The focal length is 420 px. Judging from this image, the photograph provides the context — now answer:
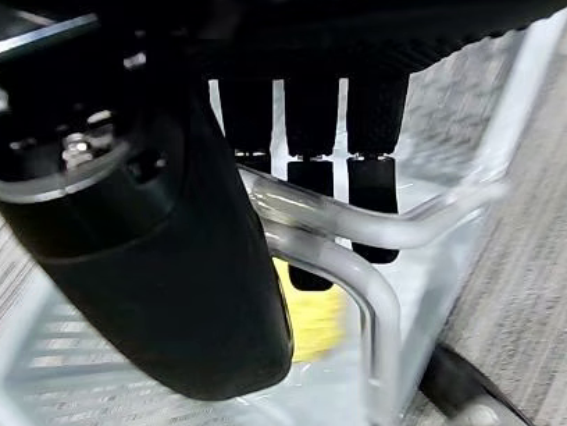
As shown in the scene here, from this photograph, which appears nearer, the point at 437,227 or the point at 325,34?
the point at 325,34

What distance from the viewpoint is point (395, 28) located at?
0.058 metres

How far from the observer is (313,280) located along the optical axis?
12.7 cm

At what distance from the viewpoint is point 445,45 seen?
2.61 inches

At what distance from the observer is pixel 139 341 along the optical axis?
0.230ft

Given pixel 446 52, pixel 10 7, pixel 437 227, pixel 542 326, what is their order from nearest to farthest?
pixel 10 7
pixel 446 52
pixel 437 227
pixel 542 326

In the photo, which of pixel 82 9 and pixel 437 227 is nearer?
pixel 82 9

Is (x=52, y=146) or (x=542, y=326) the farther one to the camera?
(x=542, y=326)

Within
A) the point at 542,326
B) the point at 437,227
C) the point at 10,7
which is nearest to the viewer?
the point at 10,7

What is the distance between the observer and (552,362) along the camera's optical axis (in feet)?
1.734

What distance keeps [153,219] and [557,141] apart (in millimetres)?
731

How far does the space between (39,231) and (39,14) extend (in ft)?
0.091

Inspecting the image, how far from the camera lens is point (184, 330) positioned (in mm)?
71

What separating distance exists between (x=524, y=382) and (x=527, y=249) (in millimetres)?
176

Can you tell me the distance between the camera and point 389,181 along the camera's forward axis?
4.70 inches

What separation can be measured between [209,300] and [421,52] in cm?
5.4

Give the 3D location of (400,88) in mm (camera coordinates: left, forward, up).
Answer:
(-30, 107, 32)

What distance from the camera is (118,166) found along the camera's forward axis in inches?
2.09

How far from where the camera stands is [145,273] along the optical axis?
6.2 centimetres

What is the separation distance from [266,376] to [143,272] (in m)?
0.040

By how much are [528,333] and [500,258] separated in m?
0.104

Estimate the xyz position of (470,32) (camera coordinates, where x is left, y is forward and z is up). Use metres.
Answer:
(-0.028, 0.063, 0.027)

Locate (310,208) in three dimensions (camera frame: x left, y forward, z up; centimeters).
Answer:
(-0.7, 11.0, 0.1)
